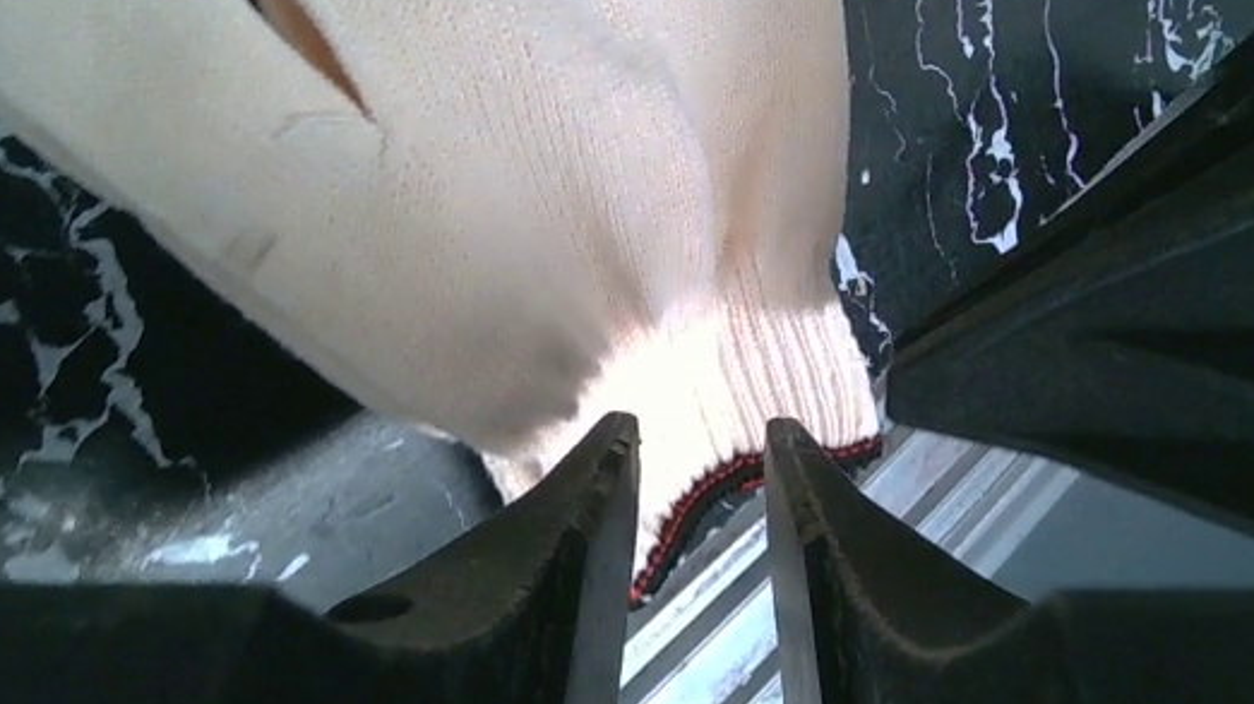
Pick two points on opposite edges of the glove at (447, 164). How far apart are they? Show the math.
Physical size ≈ 13.0 cm
Endpoints: (56, 164), (844, 164)
Size in pixels = 844 - 56 = 788 px
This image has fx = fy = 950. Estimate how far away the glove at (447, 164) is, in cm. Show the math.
Depth = focal length × physical size / size in pixels = 950 × 13.0 / 788 = 15.7 cm
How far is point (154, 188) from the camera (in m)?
0.13
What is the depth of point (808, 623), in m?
0.08
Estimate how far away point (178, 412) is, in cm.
14.9
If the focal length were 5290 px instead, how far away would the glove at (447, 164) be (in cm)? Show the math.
Depth = focal length × physical size / size in pixels = 5290 × 13.0 / 788 = 87.3 cm
